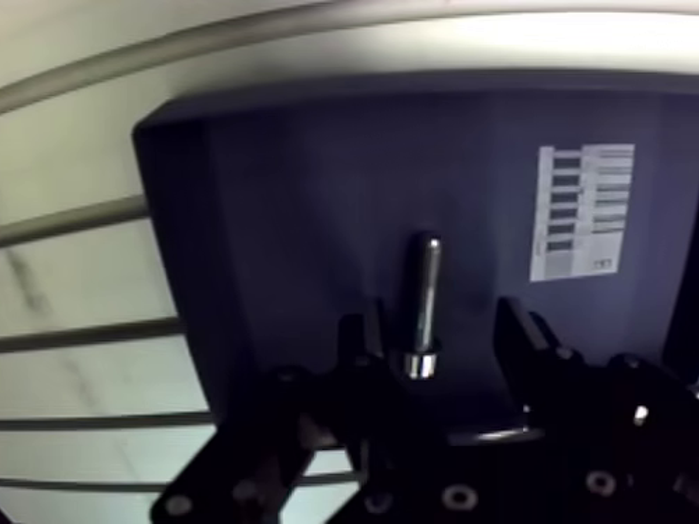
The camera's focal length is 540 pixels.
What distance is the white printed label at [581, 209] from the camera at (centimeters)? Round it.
17 centimeters
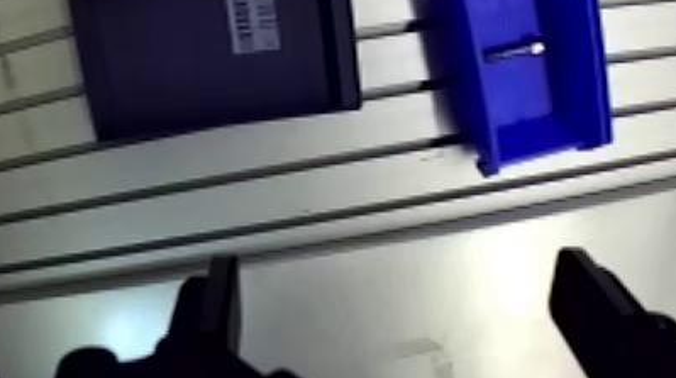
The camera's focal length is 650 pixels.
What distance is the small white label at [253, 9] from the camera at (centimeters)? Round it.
48 centimeters
